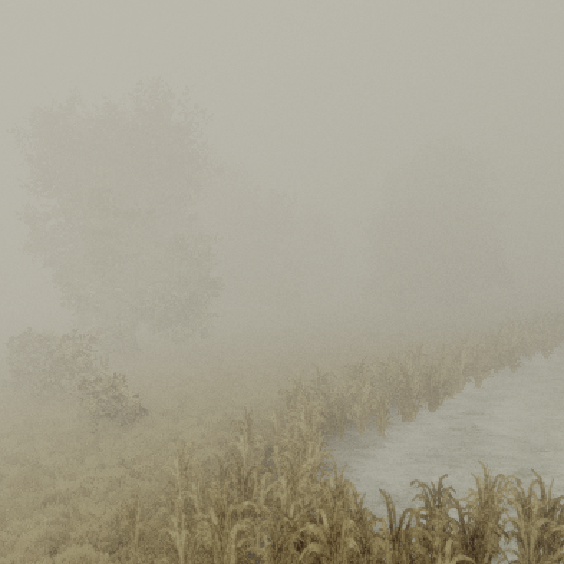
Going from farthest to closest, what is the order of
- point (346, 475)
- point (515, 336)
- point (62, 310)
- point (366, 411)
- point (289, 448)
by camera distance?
point (62, 310) > point (515, 336) > point (366, 411) > point (346, 475) > point (289, 448)

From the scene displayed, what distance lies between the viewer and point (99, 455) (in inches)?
515

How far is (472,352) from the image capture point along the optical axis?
2085 cm

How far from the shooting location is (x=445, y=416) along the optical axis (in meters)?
17.2

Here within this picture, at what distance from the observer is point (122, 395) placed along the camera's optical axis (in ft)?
50.1

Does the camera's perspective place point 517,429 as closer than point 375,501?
No

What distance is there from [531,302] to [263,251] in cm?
3116

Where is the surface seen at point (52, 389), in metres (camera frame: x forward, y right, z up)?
(19.49, -9.99, -4.63)

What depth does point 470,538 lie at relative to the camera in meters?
7.23

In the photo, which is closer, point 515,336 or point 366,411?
point 366,411

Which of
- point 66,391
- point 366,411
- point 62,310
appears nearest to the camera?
point 366,411

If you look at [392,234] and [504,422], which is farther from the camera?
[392,234]

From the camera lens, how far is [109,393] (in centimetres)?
1548

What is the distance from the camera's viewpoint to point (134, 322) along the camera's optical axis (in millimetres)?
31097

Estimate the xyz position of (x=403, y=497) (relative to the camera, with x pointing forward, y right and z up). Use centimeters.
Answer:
(1144, 287, -512)
